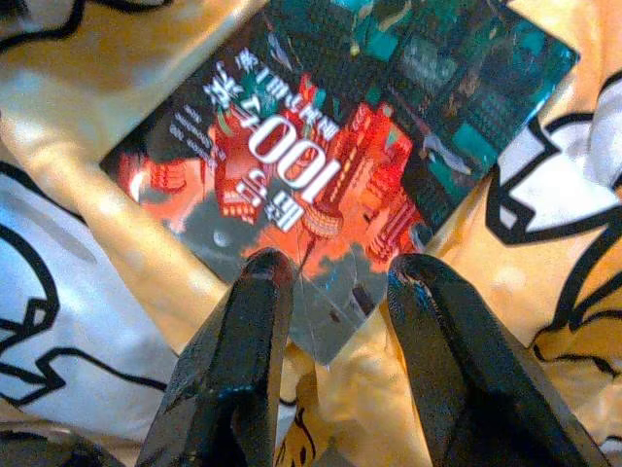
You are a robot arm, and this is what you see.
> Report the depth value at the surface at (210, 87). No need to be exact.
From where the picture was taken, the surface at (210, 87) is about 192 mm away.
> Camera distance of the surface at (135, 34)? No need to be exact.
The z-distance from the camera to the surface at (135, 34) is 187 mm.
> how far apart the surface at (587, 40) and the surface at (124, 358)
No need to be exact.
The distance from the surface at (587, 40) to the surface at (124, 358) is 285 mm.
